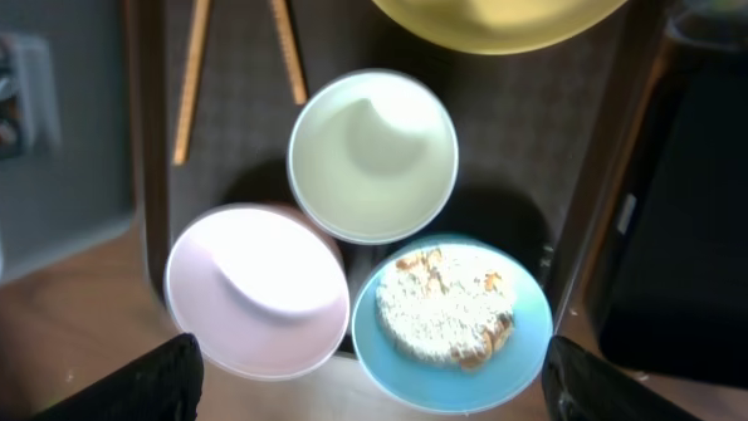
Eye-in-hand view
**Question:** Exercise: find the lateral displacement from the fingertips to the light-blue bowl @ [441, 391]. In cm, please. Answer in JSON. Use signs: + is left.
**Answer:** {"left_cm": -5.0}

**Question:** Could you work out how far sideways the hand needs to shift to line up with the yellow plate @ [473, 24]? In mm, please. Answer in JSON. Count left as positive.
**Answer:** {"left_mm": -59}

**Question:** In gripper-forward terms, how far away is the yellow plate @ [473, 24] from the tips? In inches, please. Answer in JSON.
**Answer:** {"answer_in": 7.4}

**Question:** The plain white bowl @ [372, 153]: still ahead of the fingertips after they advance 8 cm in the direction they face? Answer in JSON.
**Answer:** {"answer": true}

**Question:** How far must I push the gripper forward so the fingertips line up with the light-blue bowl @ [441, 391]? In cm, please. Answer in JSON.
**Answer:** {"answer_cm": 13.3}

